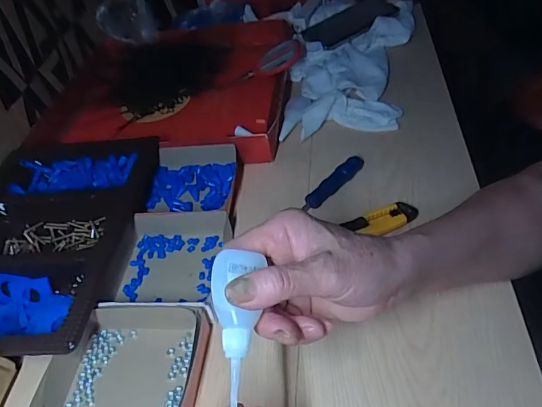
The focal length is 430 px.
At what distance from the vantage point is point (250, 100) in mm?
637

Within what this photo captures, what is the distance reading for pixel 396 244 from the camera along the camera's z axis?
0.301 metres

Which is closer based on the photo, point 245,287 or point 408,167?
point 245,287

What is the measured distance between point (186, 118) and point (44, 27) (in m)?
0.246

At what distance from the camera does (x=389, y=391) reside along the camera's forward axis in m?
0.339

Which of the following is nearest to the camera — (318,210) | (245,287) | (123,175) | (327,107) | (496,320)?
(245,287)

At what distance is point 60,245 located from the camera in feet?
1.630

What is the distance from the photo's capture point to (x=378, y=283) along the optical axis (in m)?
0.282

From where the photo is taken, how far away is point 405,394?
1.104ft

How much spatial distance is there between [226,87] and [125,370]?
473mm

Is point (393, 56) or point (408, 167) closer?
point (408, 167)

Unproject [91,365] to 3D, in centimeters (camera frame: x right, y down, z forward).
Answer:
(-15.9, 14.4, 38.7)

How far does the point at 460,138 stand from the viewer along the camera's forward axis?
561 mm

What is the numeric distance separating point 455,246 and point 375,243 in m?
0.080

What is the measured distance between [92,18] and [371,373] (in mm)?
707

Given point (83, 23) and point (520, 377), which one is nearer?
point (520, 377)

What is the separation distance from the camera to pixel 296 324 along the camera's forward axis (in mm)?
274

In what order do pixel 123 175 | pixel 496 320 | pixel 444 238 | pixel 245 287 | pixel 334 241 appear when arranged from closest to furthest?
pixel 245 287
pixel 334 241
pixel 444 238
pixel 496 320
pixel 123 175

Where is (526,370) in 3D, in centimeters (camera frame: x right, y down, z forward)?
(20.5, 13.4, 33.5)

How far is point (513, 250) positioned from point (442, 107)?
323 millimetres

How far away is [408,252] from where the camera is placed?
11.85 inches

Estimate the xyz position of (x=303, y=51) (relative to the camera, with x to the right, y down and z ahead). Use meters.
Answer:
(0.053, -0.243, 0.699)

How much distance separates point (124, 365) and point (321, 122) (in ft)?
1.239
